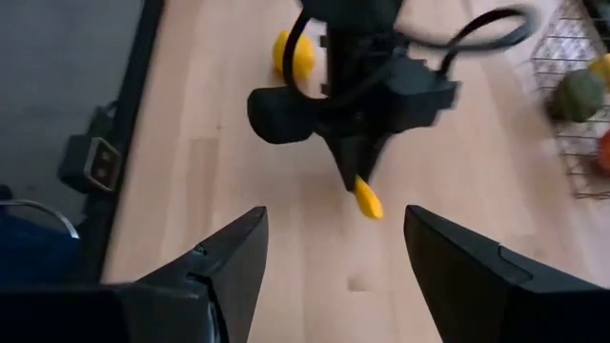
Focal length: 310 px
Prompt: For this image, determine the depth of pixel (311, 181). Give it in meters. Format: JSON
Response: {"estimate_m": 0.364}

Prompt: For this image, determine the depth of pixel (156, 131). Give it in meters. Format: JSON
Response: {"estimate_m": 0.366}

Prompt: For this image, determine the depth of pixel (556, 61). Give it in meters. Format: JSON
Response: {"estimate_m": 0.519}

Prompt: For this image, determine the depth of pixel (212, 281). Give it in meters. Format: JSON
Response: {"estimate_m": 0.063}

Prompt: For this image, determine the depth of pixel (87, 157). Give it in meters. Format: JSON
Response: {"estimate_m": 0.281}

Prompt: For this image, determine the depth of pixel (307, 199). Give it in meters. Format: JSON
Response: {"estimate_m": 0.353}

